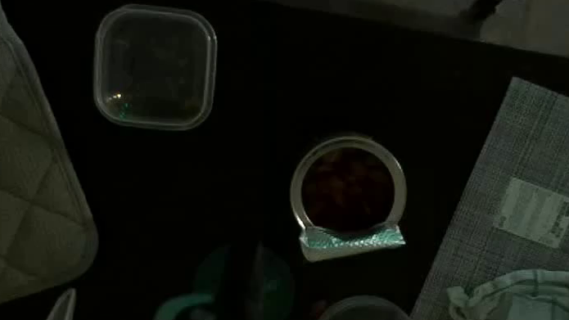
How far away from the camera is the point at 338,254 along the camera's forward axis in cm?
42.8

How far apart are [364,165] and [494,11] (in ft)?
2.710

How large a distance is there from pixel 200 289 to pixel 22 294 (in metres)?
0.146

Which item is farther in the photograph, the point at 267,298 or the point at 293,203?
the point at 267,298

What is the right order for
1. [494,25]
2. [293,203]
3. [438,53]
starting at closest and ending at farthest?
[293,203], [438,53], [494,25]

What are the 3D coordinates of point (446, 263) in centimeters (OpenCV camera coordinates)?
(13.8, 8.8, 50.0)

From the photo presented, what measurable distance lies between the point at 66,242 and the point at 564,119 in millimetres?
418

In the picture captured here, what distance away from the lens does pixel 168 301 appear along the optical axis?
20.08 inches

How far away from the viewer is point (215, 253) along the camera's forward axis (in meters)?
0.502

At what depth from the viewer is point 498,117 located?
0.485 m

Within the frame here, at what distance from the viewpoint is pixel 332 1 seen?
1145mm

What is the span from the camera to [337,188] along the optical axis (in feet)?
1.482

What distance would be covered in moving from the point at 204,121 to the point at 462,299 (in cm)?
26.0

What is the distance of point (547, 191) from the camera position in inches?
19.32

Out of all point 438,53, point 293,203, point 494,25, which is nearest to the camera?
point 293,203

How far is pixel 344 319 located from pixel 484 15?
0.830 meters

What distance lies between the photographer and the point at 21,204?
19.48 inches

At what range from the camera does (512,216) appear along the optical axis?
1.620ft

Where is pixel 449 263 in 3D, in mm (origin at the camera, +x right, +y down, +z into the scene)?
(140, 88, 500)

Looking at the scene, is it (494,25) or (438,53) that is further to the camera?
(494,25)

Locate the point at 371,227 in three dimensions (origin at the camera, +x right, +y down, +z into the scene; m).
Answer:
(0.065, 0.051, 0.442)

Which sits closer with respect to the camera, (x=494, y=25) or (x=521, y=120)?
(x=521, y=120)

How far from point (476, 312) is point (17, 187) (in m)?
0.389
